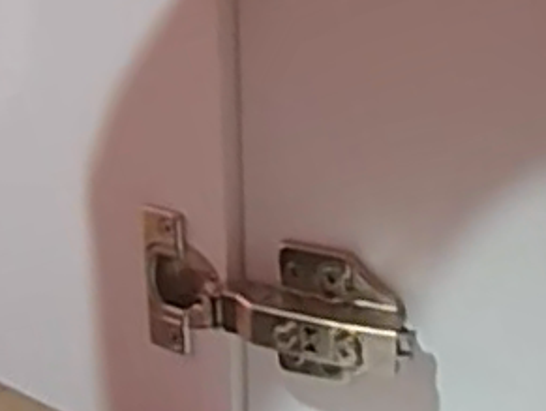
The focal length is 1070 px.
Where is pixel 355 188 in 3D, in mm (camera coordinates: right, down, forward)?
(30, -6, 388)

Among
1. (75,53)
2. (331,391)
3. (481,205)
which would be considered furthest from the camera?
(75,53)

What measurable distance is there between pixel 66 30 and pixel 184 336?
19.4 centimetres

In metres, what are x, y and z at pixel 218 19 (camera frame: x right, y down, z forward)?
(-0.020, -0.068, 0.391)

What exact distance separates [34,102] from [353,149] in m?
0.239

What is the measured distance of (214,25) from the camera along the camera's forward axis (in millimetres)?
393

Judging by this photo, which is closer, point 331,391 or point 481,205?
point 481,205

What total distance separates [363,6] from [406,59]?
23 mm

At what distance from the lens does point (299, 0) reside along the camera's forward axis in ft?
1.228

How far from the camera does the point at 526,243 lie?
1.204 feet

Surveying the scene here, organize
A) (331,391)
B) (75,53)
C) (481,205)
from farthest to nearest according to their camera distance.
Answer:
(75,53)
(331,391)
(481,205)

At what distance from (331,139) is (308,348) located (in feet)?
0.249

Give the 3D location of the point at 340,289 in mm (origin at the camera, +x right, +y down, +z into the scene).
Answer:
(25, 31, 393)

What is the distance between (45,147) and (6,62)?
1.91 inches

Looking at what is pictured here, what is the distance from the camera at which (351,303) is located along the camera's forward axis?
39.1cm

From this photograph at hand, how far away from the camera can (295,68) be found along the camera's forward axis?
0.386 metres

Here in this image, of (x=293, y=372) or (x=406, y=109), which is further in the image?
(x=293, y=372)

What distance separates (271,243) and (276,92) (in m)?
0.057

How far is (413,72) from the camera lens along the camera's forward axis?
369 millimetres

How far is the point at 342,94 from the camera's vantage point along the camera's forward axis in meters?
0.382

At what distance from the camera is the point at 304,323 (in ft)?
1.257

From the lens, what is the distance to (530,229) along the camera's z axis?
1.197 feet

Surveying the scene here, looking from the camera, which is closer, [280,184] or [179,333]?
[280,184]
